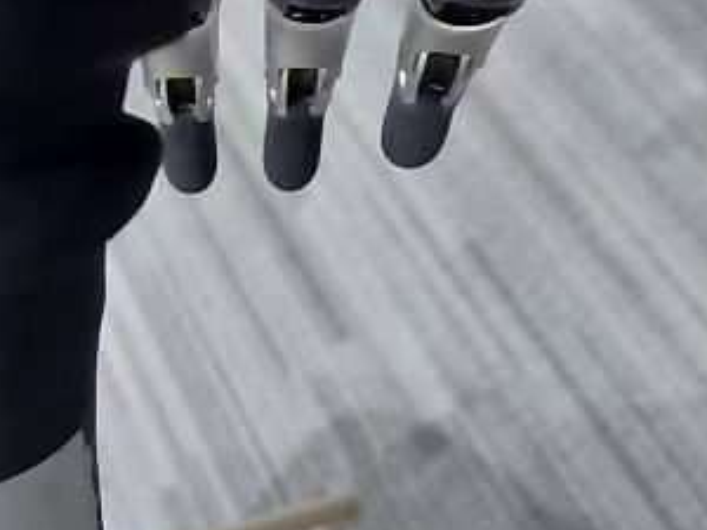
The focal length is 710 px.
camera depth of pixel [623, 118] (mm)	628
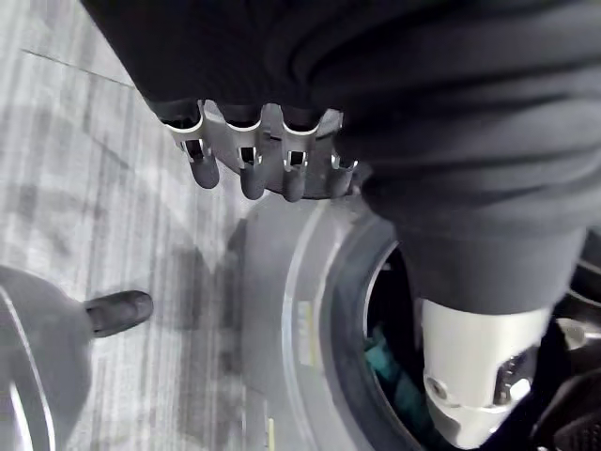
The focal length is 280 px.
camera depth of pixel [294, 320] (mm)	443
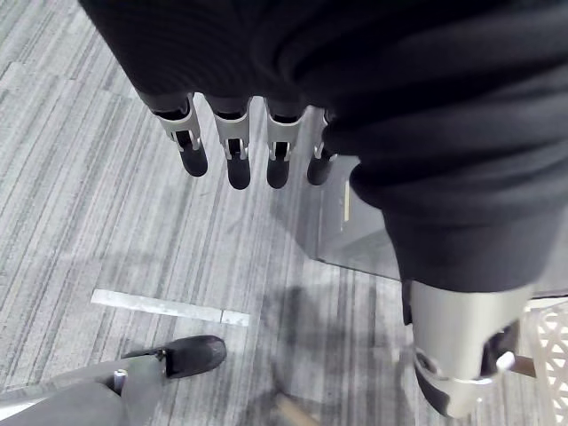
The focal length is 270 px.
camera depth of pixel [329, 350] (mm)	605
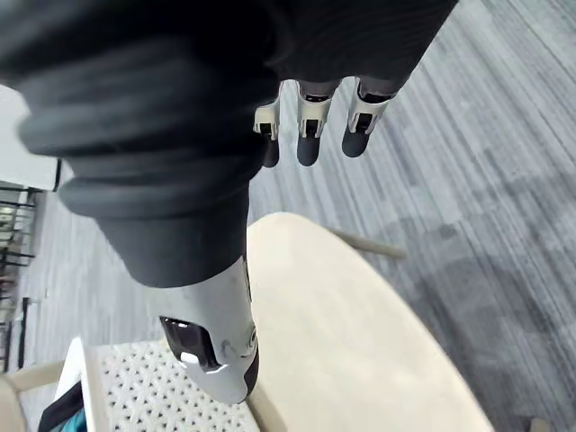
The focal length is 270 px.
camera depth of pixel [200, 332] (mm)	75
